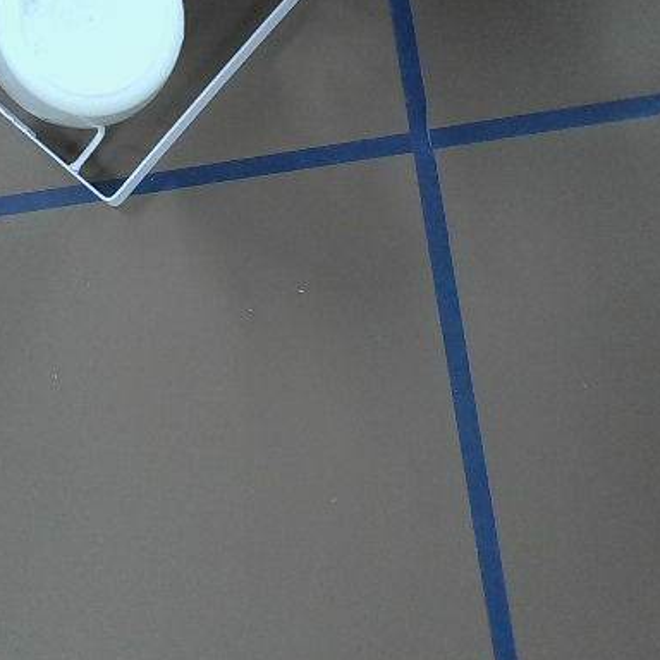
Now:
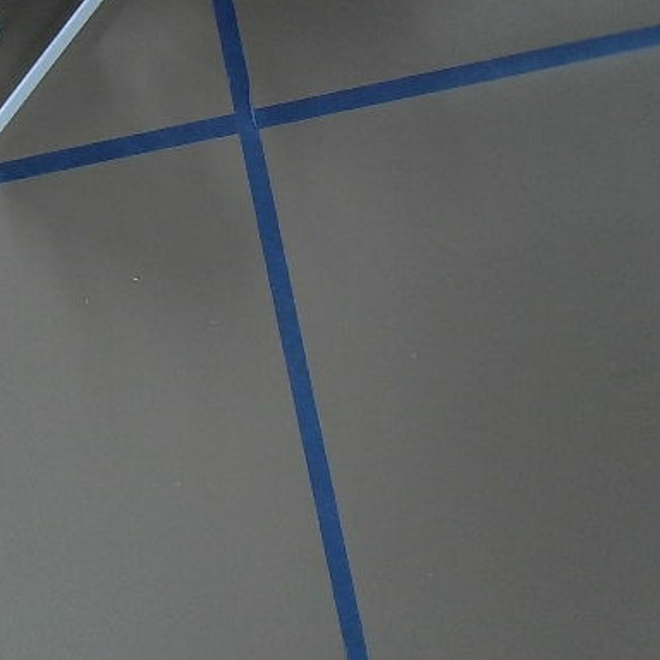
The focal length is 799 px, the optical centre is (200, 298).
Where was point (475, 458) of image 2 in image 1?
[643, 494]
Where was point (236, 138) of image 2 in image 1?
[410, 157]
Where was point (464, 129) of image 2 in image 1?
[645, 160]
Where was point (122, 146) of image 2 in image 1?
[295, 160]
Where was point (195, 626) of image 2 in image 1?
[342, 646]
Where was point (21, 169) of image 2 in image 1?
[193, 176]
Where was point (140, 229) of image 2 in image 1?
[308, 241]
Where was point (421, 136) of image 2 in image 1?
[600, 164]
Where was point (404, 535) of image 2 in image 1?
[565, 569]
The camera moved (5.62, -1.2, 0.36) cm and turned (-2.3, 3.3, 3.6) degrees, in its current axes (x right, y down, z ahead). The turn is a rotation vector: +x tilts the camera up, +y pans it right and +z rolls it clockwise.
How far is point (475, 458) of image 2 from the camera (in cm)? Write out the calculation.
Match in image 1: (643, 494)
Lens distortion: small
Corrected for the turn = (643, 494) rotated by (2.3, -3.3, -3.6) degrees = (591, 429)
Disparity in x = 591 - 475 = 116 px
Pixels from centre = 591 - 200 = 391 px
Depth = (focal length * move right - pixels from centre * move ahead) / disparity = (799 * 5.62 - 391 * 0.36) / 116 = (4490.38 - 140.76) / 116 = 4349.62 / 116 = 37.5 cm
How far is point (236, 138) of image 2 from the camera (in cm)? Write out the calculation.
Match in image 1: (410, 157)
Lens distortion: small
Corrected for the turn = (410, 157) rotated by (2.3, -3.3, -3.6) degrees = (353, 114)
Disparity in x = 353 - 236 = 117 px
Pixels from centre = 353 - 200 = 153 px
Depth = (focal length * move right - pixels from centre * move ahead) / disparity = (799 * 5.62 - 153 * 0.36) / 117 = (4490.38 - 55.08) / 117 = 4435.3 / 117 = 37.9 cm
